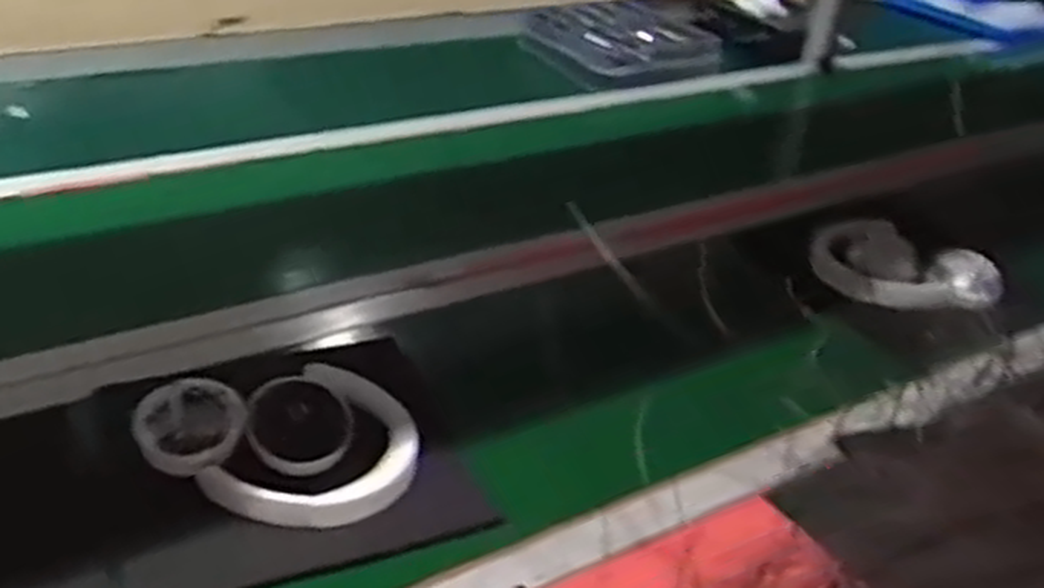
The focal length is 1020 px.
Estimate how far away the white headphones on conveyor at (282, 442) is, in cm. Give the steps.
Edge pixels: (143, 457), (416, 426)
Real size ≈ 21.3 cm
Size in the image = √((416 - 143)² + (457 - 426)²) = 275 px
Distance = focal length · real size / size in the image = 1020 · 21.3 / 275 = 79.0 cm
